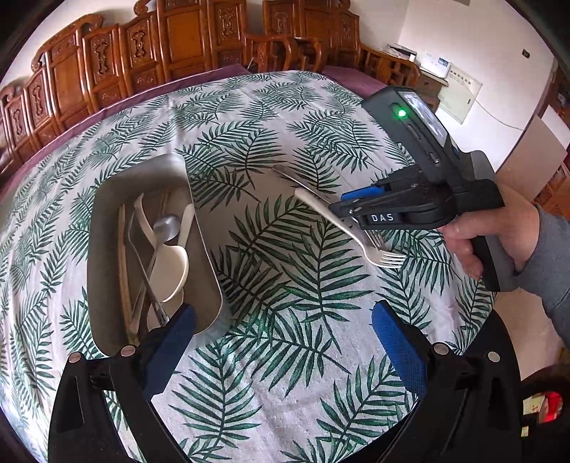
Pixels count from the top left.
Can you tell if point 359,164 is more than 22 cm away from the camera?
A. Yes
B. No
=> A
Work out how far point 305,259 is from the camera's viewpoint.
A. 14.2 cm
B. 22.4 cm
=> B
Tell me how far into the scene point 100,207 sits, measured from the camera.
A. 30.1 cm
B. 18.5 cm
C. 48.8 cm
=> B
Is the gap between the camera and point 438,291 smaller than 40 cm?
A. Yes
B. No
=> A
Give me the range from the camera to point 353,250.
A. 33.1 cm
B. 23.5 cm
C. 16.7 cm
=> B
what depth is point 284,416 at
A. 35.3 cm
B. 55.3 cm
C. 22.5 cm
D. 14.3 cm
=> D
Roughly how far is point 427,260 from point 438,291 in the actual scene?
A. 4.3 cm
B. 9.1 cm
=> A
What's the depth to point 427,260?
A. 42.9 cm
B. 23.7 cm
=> B
